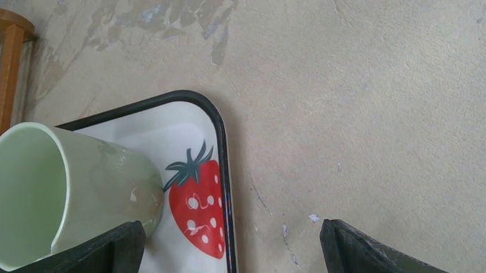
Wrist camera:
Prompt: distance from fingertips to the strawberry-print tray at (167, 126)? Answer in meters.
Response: 0.132 m

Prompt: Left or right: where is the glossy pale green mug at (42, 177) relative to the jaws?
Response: left

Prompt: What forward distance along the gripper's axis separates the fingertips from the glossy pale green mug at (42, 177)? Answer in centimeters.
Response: 6.7 cm

